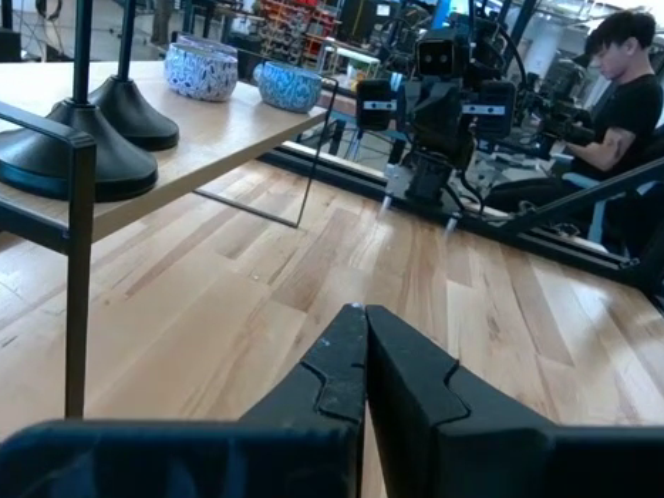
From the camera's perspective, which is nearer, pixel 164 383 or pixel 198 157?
pixel 198 157

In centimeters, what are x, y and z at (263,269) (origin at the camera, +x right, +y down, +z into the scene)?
(-7.0, 2.1, 47.2)

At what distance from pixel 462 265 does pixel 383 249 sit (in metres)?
0.11

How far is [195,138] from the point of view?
0.980 feet

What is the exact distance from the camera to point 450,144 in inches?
27.84

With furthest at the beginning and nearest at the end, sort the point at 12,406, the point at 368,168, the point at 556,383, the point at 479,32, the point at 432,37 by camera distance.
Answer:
the point at 368,168 > the point at 479,32 > the point at 432,37 > the point at 556,383 > the point at 12,406

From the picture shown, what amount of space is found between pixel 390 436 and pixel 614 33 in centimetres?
277.1

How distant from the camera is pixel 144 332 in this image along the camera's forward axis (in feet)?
1.12

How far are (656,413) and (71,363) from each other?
1.628ft

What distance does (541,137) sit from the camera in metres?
1.95

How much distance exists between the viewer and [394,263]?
0.57m

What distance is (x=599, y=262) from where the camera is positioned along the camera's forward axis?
0.76 m

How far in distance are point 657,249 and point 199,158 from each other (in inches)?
28.50

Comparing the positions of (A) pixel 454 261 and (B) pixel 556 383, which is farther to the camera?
(A) pixel 454 261

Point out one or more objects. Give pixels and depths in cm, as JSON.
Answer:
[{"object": "holder bases", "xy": [50, 157], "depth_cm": 17.6}, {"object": "person", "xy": [624, 73], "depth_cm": 227.5}]

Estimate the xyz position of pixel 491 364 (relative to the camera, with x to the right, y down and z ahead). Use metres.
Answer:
(0.149, 0.108, 0.433)

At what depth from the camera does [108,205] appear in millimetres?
185

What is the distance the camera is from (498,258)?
0.68m
